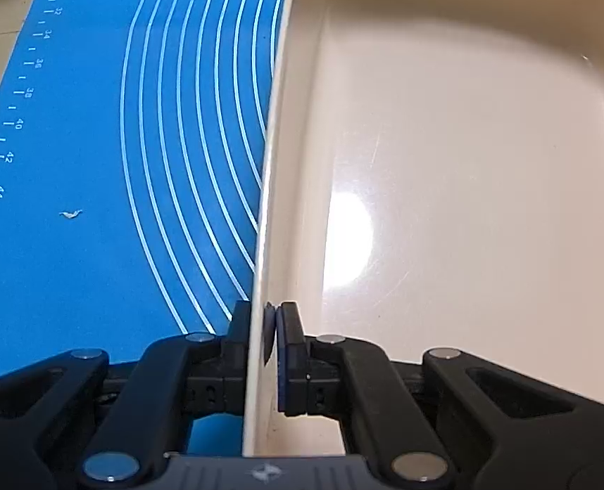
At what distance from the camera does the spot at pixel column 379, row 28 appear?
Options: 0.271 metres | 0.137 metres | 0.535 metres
0.271 metres
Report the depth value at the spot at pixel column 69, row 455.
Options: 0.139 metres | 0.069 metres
0.069 metres
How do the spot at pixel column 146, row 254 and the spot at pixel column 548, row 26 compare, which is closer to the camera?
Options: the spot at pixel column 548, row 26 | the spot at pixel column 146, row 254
the spot at pixel column 146, row 254
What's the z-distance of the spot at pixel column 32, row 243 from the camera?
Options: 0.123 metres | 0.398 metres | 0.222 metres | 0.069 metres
0.222 metres
